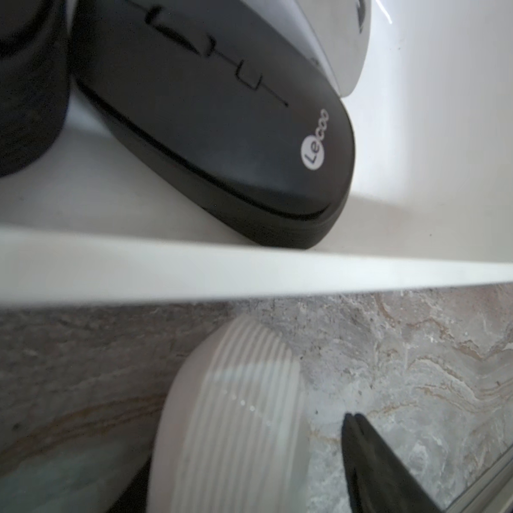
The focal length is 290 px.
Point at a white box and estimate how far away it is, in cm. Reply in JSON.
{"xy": [447, 196], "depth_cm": 14.1}
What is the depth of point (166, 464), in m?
0.062
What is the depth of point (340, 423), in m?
0.138
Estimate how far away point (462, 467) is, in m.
0.215
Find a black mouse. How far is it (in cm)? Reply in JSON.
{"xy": [208, 95], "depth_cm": 7.3}
